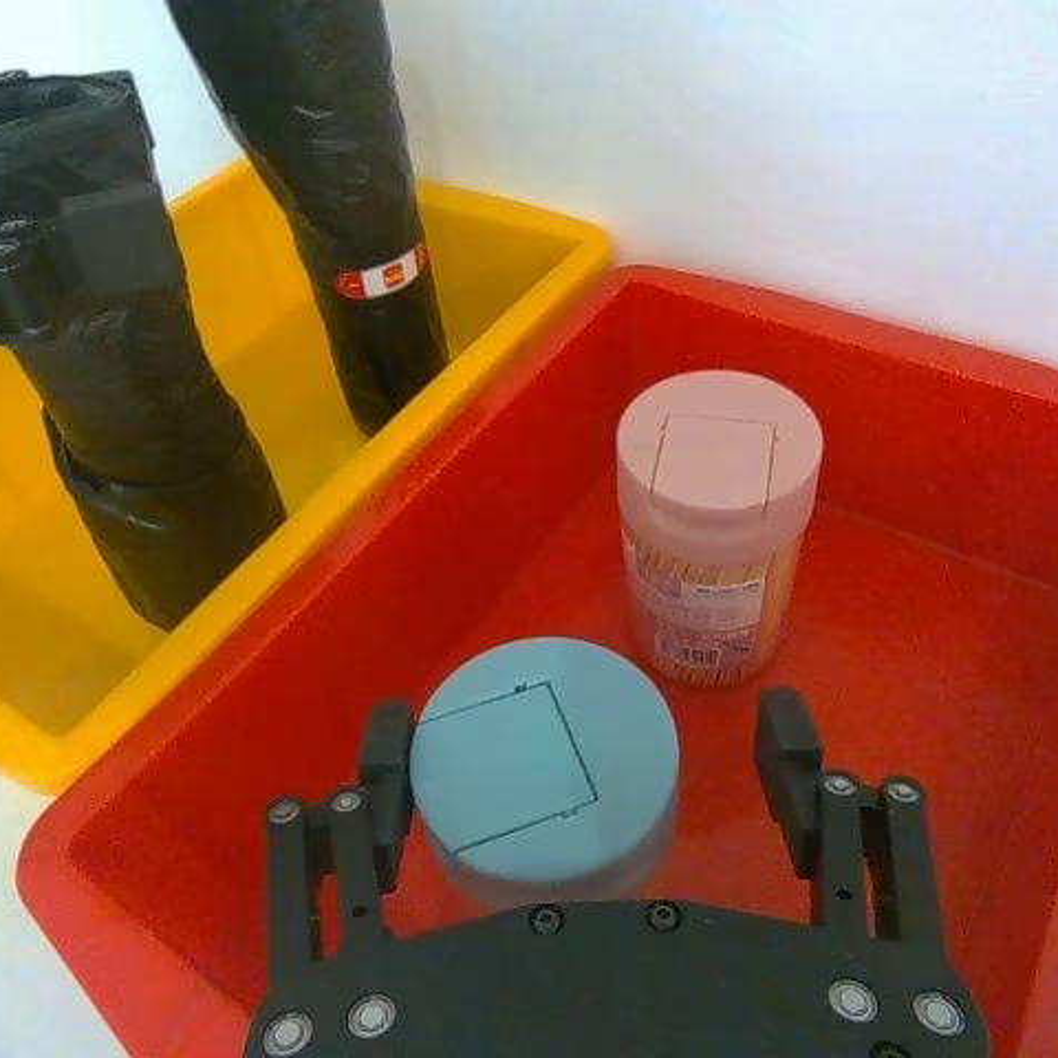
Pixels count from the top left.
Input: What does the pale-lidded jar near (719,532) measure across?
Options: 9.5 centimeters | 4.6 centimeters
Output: 4.6 centimeters
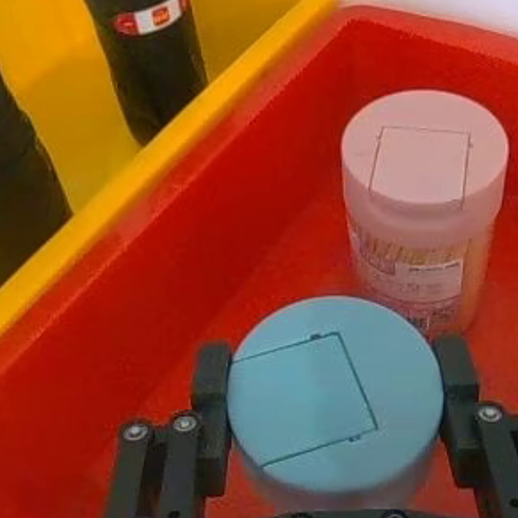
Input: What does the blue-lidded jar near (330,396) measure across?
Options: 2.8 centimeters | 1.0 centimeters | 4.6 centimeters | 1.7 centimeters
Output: 4.6 centimeters
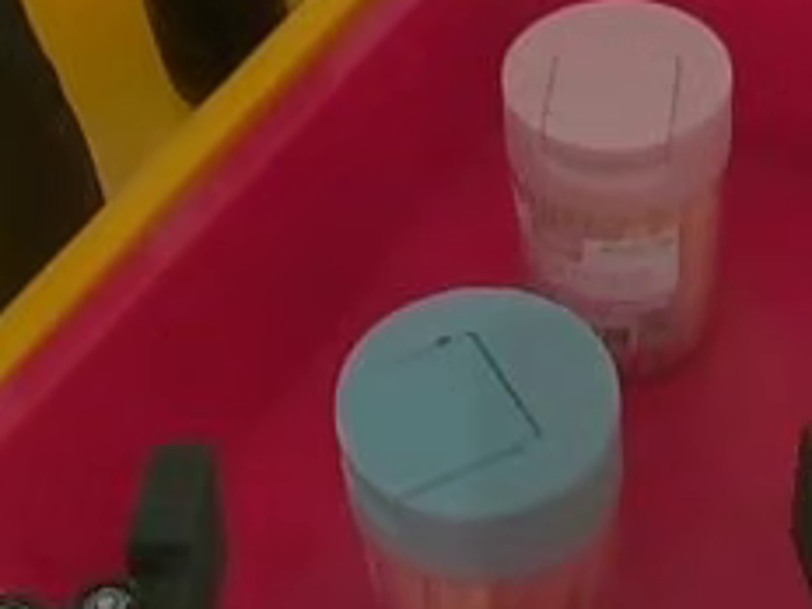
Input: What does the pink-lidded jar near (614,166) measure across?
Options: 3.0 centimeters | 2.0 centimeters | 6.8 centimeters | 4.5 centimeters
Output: 4.5 centimeters
